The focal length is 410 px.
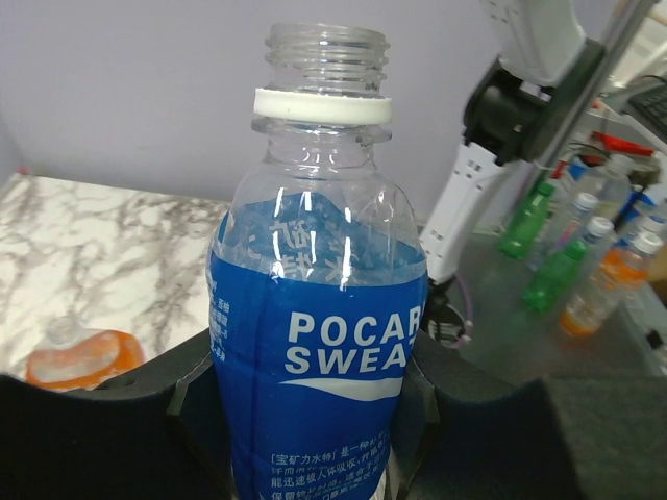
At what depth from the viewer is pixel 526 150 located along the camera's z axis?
1.437ft

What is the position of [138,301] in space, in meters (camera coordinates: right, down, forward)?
(-0.320, 0.075, 0.653)

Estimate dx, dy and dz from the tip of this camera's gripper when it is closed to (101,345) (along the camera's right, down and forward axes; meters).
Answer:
(-0.246, 0.078, 0.286)

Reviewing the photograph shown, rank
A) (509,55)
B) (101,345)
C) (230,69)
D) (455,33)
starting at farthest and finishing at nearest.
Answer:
(230,69) → (455,33) → (101,345) → (509,55)

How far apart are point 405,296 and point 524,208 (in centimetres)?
81.5

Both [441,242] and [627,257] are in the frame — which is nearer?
[441,242]

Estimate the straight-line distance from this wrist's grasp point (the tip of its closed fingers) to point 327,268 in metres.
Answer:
0.07

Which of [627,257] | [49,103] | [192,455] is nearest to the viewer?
[192,455]

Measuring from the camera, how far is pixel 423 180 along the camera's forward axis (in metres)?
0.86

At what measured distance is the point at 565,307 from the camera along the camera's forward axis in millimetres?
744

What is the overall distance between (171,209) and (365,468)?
2.636 feet

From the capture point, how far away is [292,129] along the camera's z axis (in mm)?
88

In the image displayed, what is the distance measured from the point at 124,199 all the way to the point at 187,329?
35.2 cm

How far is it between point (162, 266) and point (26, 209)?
11.71 inches

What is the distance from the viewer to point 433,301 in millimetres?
632

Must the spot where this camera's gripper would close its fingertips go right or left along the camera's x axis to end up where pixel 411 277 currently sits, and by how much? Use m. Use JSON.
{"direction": "right", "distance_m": 0.023}

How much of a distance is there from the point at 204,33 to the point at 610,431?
0.78m

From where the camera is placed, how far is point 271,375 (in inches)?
3.32

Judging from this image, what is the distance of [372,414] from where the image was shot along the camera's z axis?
0.307 ft

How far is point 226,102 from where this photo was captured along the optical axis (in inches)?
29.64

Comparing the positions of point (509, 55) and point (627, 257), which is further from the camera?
point (627, 257)

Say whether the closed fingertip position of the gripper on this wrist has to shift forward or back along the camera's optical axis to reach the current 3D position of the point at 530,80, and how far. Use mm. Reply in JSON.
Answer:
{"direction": "forward", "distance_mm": 263}

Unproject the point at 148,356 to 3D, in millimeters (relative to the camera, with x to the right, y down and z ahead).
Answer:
(-274, 148, 590)

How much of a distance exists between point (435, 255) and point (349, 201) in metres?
0.49

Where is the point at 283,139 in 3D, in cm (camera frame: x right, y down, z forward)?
(-1.2, -2.6, 9.0)

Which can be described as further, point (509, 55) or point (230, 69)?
point (230, 69)

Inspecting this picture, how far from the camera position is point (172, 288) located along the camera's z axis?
2.236 ft
